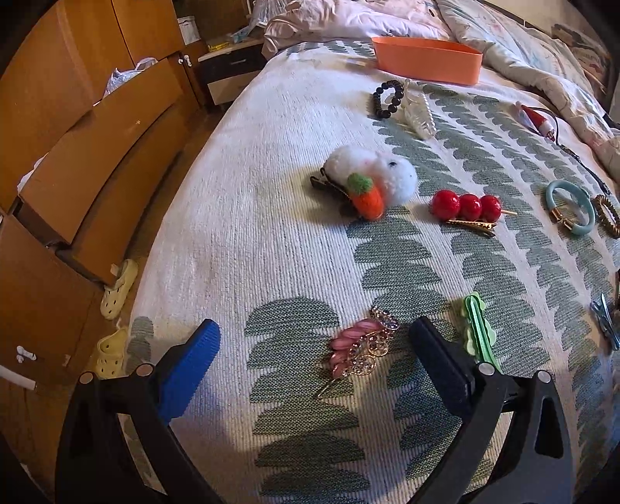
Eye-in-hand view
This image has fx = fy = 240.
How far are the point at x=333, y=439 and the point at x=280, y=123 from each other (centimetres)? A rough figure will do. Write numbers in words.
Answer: twenty-six centimetres
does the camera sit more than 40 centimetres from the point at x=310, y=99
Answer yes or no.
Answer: no
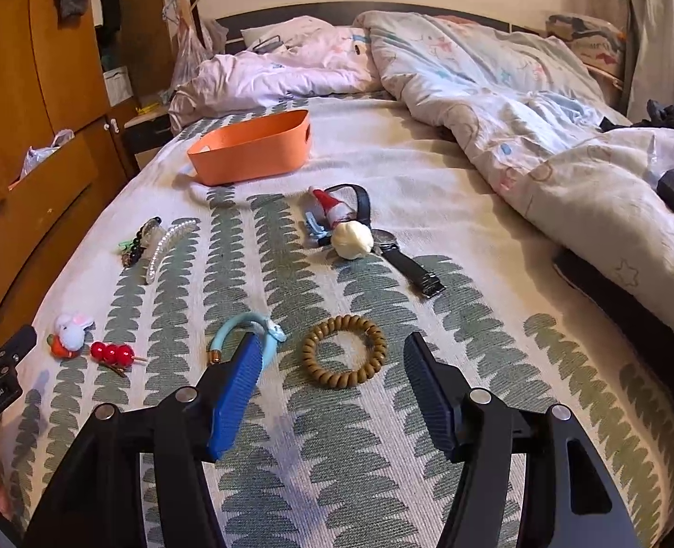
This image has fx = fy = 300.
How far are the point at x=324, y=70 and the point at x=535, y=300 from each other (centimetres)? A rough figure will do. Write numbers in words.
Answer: ninety centimetres
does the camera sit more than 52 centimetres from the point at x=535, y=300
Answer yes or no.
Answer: no
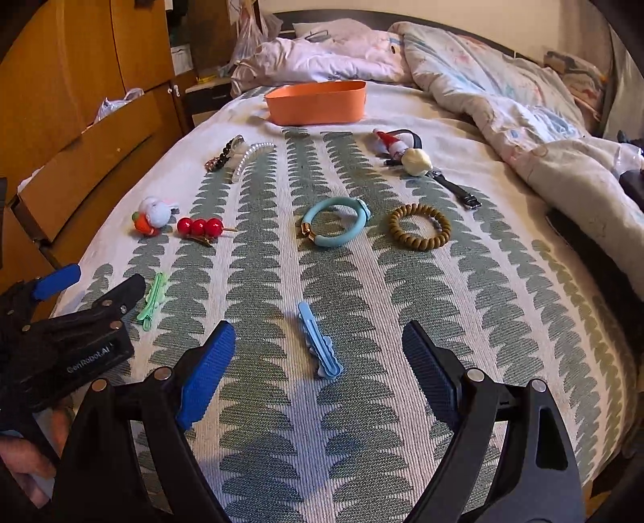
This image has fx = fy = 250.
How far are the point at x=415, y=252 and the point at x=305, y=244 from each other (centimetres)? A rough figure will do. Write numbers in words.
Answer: ten centimetres
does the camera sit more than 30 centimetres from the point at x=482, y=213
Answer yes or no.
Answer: no
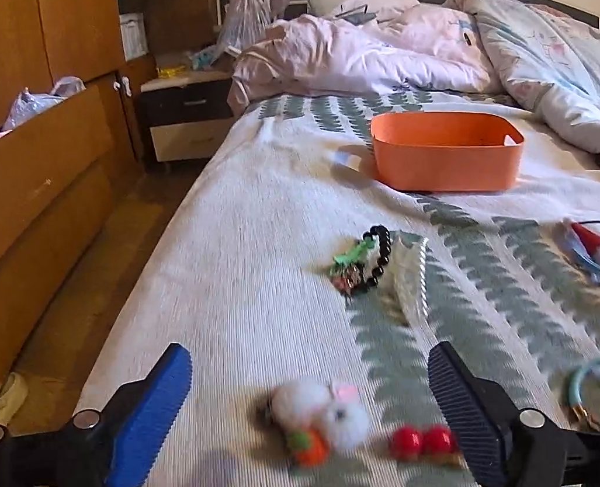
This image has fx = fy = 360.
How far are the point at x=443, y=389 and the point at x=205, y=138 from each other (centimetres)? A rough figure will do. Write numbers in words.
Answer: one hundred fifty-two centimetres
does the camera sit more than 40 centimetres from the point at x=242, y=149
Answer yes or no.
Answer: yes
